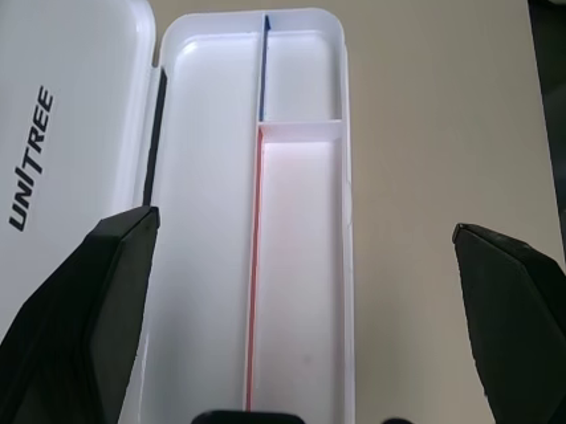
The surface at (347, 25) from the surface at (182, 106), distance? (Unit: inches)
3.5 inches
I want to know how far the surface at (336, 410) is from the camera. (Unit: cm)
18.7 centimetres
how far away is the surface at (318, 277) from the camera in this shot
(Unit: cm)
20.5 centimetres
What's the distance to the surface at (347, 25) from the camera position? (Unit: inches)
10.0 inches
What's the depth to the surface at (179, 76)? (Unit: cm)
24.9 centimetres
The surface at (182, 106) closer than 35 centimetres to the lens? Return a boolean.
true
